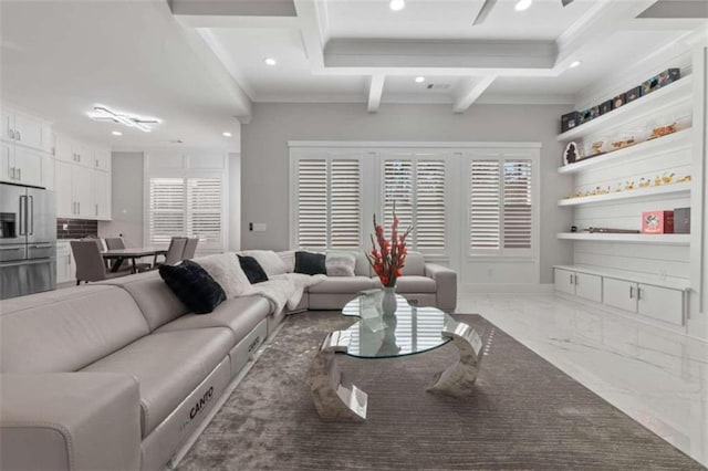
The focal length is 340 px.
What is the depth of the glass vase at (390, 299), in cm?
249.0
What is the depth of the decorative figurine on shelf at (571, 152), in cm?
525.4
